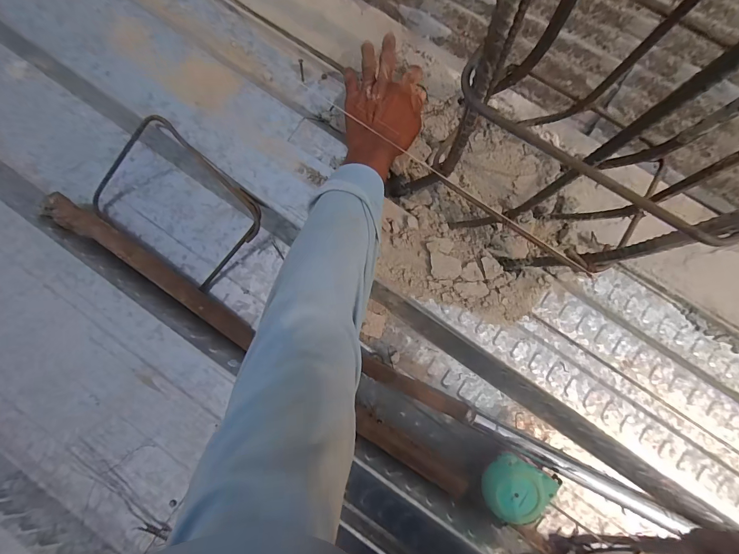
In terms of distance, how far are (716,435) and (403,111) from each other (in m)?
0.555

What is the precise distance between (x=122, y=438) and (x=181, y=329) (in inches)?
7.67

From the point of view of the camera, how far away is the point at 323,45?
1.753 feet

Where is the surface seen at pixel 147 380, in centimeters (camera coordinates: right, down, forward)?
(-29.0, 13.5, 46.5)

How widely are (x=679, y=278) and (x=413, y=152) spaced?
41.1 cm

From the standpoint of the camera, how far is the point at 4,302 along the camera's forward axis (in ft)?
1.671

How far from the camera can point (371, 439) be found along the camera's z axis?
46.6 centimetres

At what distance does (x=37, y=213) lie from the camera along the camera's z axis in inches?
19.82

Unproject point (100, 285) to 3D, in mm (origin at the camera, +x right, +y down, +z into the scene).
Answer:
(-351, 11, 465)

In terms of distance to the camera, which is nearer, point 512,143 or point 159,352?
point 159,352

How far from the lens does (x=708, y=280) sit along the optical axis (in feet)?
1.630

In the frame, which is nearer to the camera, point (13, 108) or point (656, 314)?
point (656, 314)

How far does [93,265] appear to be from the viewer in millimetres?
489

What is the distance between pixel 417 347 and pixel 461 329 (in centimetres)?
7.4

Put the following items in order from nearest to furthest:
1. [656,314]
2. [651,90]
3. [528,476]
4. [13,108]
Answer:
[528,476], [656,314], [13,108], [651,90]

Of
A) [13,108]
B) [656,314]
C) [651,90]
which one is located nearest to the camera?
[656,314]

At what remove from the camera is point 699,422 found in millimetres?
438

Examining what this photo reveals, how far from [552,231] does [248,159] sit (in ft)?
1.432

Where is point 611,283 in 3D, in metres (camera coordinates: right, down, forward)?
(0.351, 0.009, 0.514)

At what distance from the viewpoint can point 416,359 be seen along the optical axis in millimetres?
502

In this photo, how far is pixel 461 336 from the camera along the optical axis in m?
0.460

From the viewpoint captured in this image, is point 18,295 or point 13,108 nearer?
point 18,295

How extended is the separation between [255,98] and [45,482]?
0.619m
